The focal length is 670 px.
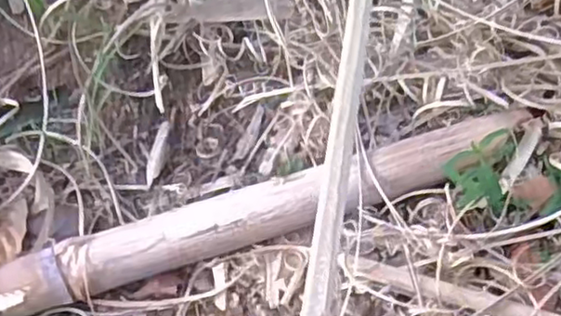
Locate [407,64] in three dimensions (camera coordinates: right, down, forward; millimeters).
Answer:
(108, -80, 574)

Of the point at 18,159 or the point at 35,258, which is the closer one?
the point at 35,258

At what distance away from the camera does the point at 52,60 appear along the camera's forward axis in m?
0.606

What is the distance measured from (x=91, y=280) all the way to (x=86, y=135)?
12.8 cm

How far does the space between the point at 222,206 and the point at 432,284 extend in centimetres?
16.7

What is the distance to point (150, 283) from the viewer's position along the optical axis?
51.9 centimetres

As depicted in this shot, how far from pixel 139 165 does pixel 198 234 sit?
4.05 inches

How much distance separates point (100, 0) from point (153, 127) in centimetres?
14.6

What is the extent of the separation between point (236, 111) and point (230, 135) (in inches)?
0.96

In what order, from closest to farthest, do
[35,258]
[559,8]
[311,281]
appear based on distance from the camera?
[311,281], [35,258], [559,8]

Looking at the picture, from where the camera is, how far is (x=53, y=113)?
584 mm

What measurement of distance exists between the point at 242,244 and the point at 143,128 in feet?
0.489

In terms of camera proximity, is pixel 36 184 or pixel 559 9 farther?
pixel 559 9

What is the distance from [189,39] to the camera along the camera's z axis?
23.37 inches

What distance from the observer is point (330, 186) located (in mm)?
346

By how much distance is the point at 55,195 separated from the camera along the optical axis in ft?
1.800

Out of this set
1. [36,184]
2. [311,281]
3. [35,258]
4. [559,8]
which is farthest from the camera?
[559,8]

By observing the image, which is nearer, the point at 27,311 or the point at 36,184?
the point at 27,311

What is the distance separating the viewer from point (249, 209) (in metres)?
0.508

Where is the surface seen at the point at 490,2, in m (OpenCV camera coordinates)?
(0.186, -0.138, 0.595)

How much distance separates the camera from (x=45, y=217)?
0.537 metres

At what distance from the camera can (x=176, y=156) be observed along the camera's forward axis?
572mm

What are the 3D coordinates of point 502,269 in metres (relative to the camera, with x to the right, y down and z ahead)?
(0.167, 0.083, 0.500)
